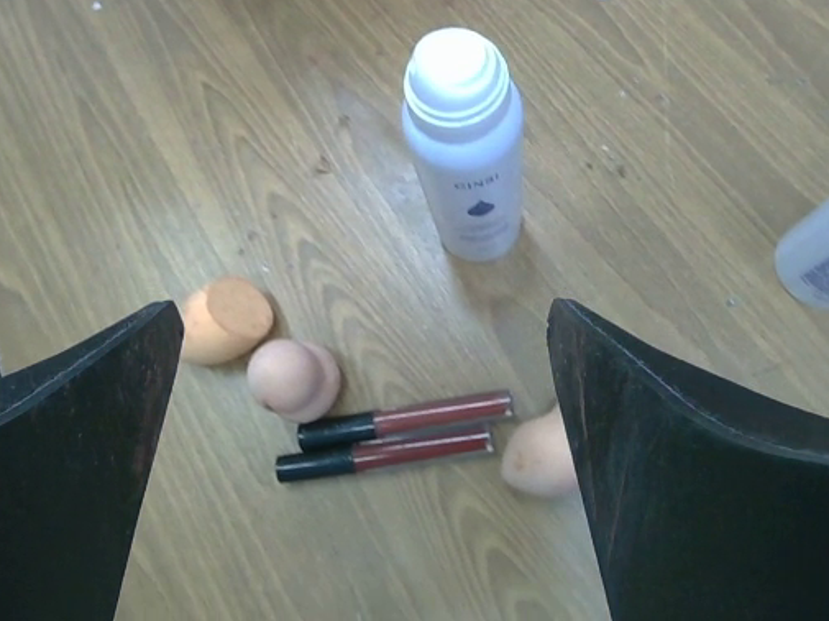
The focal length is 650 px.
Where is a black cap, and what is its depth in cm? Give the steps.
Pixel: (337, 462)
Edge pixels: (277, 469), (353, 459)
Span in the image = sqrt((353 - 277)**2 + (469 - 459)**2) = 77 px
True span ~ 3.7 cm
Depth = focal length * true span / span in the image = 650 * 3.7 / 77 = 31.2 cm
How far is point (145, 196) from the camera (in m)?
0.382
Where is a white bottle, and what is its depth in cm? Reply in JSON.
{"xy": [465, 114], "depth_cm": 20.0}
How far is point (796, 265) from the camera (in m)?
0.283
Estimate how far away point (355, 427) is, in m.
0.306
